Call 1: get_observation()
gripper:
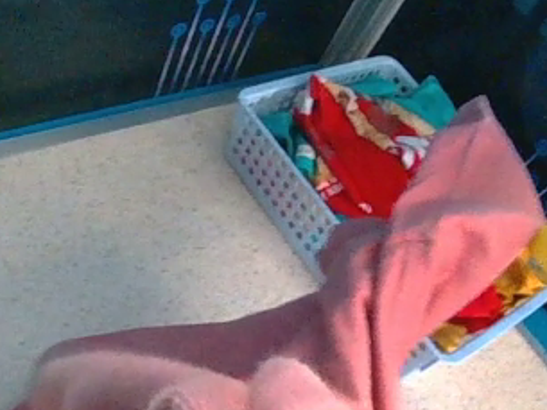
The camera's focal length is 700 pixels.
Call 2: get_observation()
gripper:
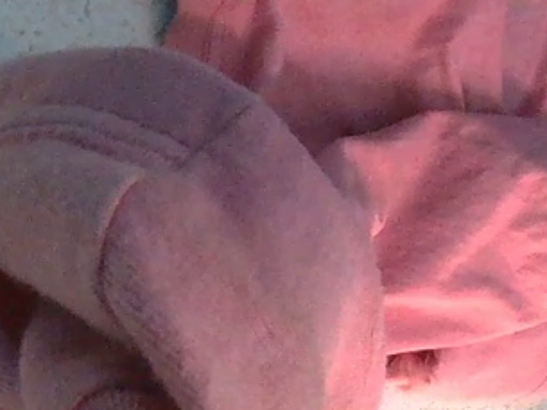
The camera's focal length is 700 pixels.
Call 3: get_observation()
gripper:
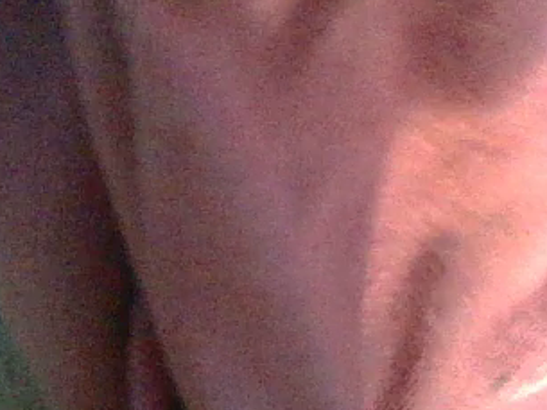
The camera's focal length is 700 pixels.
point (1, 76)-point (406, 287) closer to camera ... Point (1, 76)
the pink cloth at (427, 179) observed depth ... 88 millimetres
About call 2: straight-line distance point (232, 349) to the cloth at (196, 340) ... 5 millimetres
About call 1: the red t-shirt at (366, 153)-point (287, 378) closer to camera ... Point (287, 378)
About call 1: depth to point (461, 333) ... 656 millimetres
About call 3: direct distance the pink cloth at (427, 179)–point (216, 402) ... 39 millimetres
